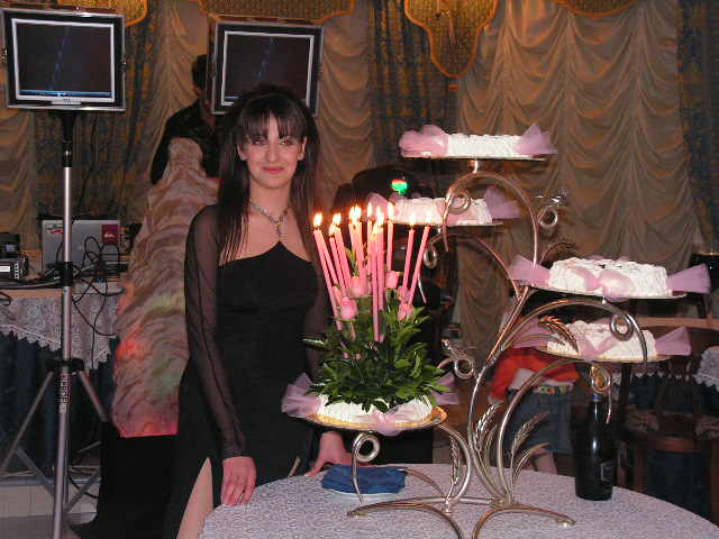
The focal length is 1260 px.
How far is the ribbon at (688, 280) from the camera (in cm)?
267.0
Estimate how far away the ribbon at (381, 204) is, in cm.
315.0
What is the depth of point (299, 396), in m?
2.83
